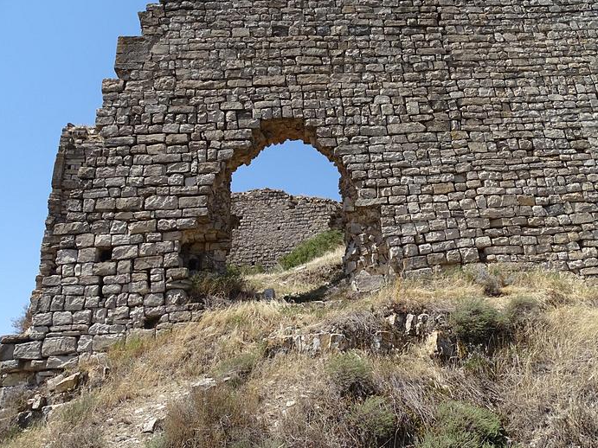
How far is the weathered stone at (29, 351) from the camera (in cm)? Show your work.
Edge pixels: (13, 350), (40, 350)
Real span: about 34.6 cm
Apparent span = 40 - 13 = 27 px
Focal length: about 490 px
Distance from the camera = focal length * real span / apparent span = 490 * 34.6 / 27 = 627.9 cm
